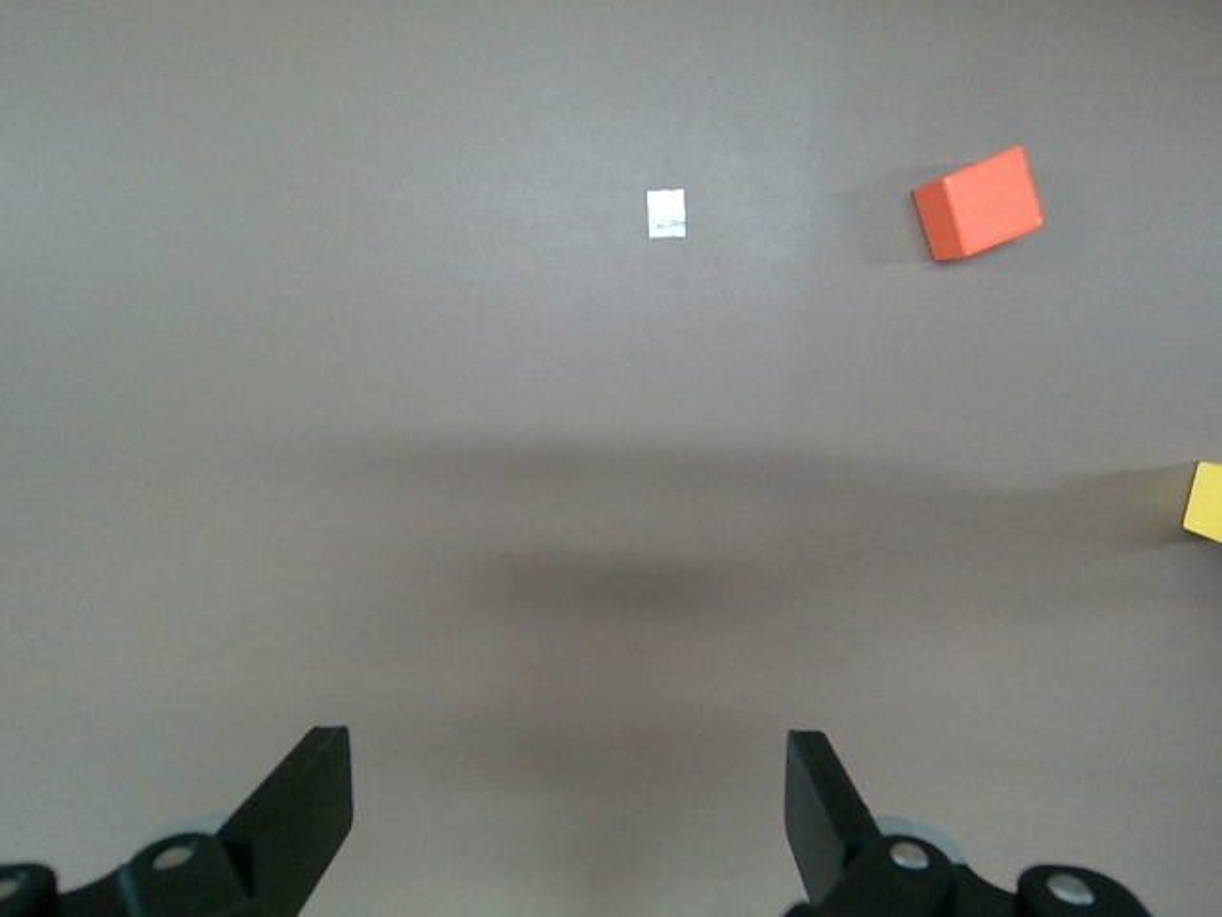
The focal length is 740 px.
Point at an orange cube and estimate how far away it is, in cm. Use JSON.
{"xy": [976, 201], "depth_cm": 43.5}
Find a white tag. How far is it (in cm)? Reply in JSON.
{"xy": [669, 213], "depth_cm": 48.5}
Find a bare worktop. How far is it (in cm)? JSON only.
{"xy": [382, 383], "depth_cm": 50.9}
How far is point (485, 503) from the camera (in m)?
0.526
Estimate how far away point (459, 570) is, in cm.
53.7
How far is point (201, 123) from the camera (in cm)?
47.5
